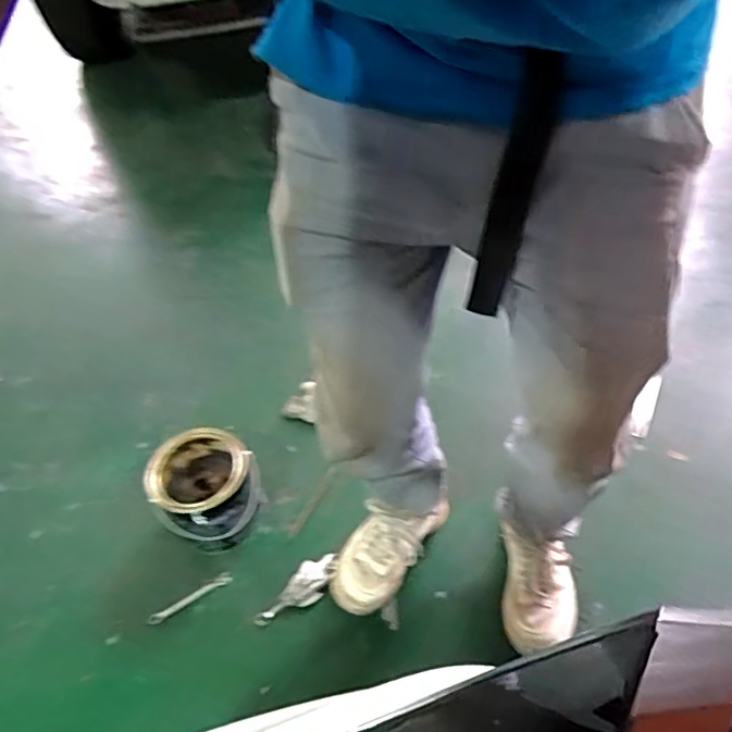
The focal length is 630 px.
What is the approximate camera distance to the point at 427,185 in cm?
53.6

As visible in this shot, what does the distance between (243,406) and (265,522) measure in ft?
1.66

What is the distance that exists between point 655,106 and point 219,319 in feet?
3.93

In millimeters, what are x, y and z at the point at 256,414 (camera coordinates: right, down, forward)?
(-278, 125, 1589)

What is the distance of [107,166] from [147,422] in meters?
1.10

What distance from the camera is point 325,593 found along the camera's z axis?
3.336 ft

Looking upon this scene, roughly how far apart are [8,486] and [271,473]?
488 mm

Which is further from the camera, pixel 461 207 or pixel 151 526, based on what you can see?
pixel 151 526

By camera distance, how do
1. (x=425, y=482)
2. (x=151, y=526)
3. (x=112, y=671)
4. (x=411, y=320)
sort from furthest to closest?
1. (x=151, y=526)
2. (x=112, y=671)
3. (x=425, y=482)
4. (x=411, y=320)

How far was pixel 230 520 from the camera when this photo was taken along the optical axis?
3.383ft

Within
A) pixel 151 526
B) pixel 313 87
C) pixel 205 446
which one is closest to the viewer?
pixel 313 87

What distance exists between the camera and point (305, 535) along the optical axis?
1.08 meters

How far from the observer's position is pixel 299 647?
972 millimetres

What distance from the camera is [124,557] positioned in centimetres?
118.7

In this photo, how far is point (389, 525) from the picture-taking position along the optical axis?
0.98 m

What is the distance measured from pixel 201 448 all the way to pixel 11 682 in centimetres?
46.8

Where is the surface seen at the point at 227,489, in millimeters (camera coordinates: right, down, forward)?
(-217, 195, 978)

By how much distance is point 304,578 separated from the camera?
3.345 feet

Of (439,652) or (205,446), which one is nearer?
(439,652)

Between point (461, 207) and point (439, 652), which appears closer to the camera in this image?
point (461, 207)

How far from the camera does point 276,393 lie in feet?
5.38

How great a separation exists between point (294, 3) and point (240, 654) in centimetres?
89.4

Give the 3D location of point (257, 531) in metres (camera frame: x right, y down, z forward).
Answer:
(-0.191, 0.291, 1.092)
